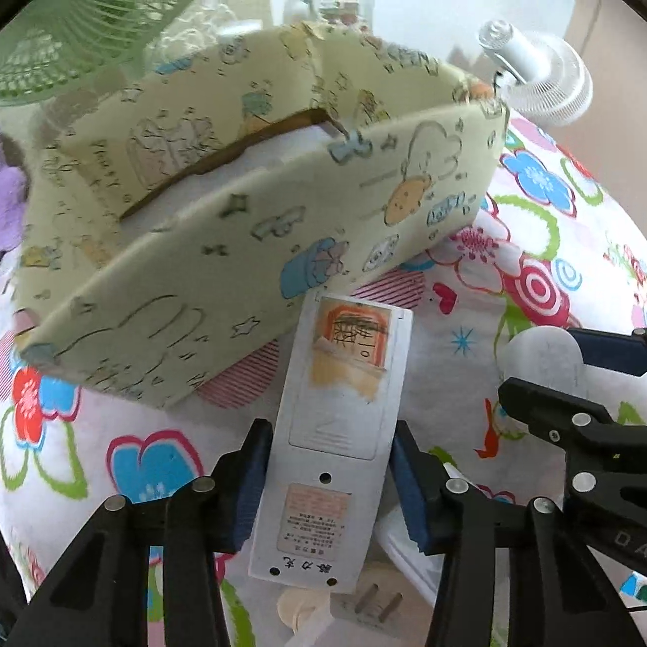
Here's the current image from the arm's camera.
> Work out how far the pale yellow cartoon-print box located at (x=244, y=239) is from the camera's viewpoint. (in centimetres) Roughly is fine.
7 cm
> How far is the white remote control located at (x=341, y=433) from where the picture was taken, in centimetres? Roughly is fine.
11 cm
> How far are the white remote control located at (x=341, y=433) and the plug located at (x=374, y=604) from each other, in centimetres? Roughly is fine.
10 cm
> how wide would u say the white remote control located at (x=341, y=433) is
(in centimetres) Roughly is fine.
4 cm
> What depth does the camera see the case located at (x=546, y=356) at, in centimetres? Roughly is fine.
11 cm
